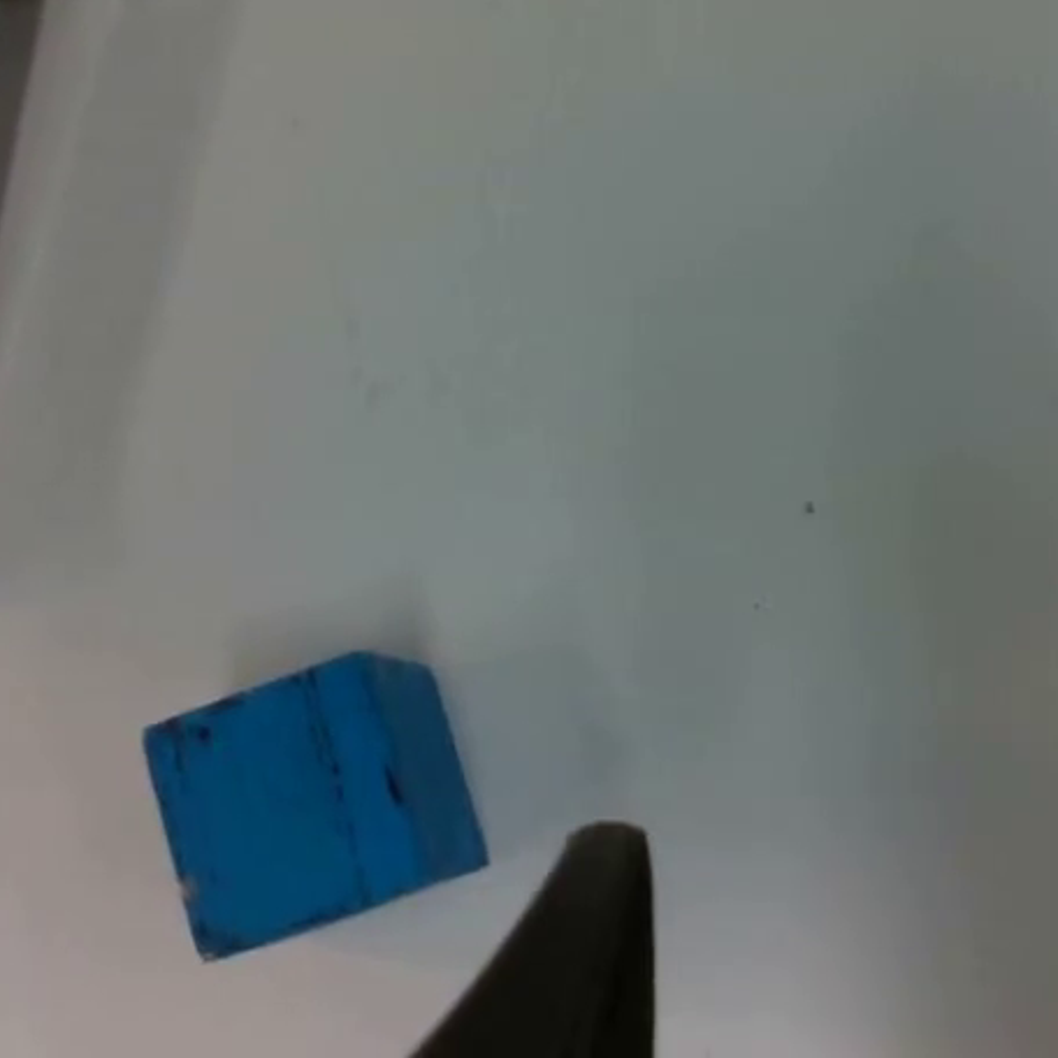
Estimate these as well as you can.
breadth of the block seen at (x=309, y=806):
6.4 cm
